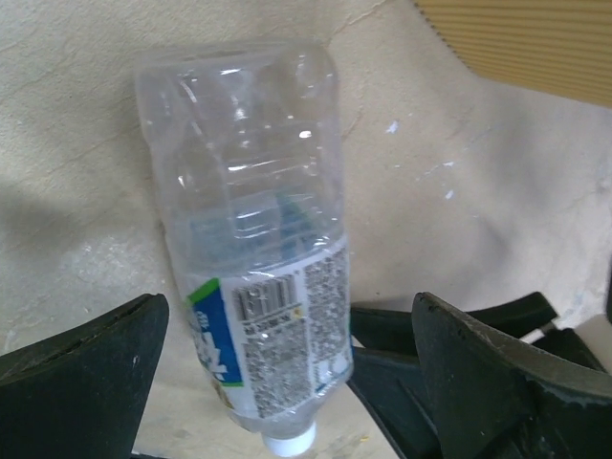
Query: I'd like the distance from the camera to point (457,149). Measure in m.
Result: ~0.252 m
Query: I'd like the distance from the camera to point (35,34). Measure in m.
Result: ~0.134 m
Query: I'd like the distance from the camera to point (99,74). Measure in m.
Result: ~0.147 m
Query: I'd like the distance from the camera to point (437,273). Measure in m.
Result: ~0.291 m
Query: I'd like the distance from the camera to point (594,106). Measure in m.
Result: ~0.305 m
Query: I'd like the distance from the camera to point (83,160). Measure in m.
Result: ~0.155 m
